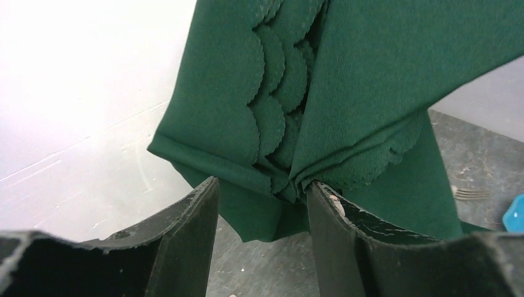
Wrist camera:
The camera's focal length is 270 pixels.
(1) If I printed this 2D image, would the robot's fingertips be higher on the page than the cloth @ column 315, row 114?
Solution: no
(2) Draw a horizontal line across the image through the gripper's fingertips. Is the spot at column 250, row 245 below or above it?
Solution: below
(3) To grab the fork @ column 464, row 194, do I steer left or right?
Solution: right
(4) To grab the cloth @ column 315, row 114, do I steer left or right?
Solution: right
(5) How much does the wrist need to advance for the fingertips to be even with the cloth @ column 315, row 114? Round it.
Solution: around 2 cm
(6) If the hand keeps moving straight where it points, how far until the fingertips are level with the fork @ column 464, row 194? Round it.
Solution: around 14 cm
